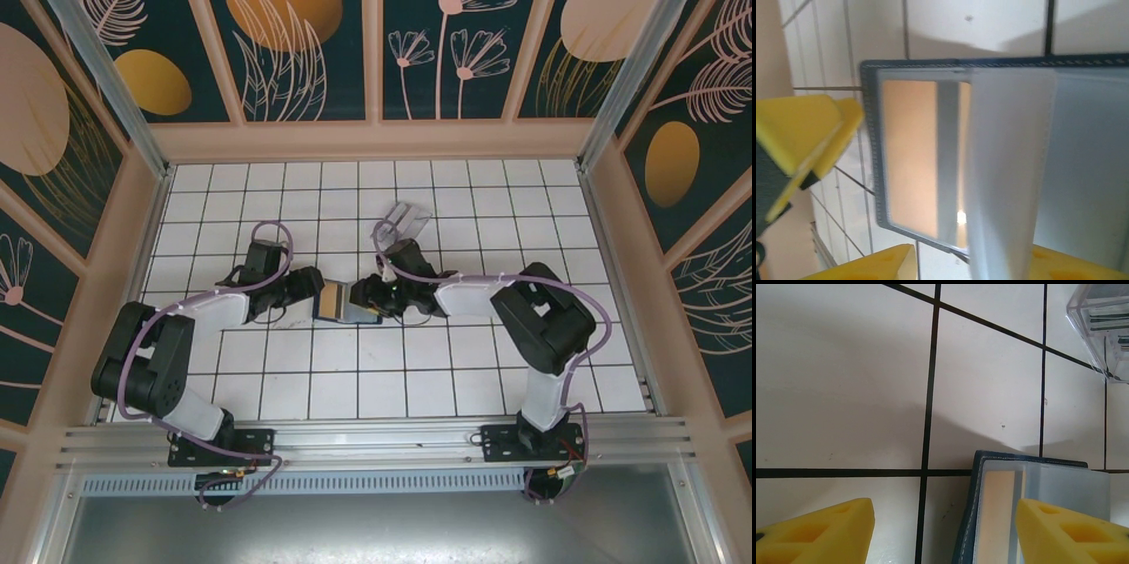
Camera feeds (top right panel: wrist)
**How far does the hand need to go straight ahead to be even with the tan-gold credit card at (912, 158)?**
5.8 cm

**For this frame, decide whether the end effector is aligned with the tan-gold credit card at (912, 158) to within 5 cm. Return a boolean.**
True

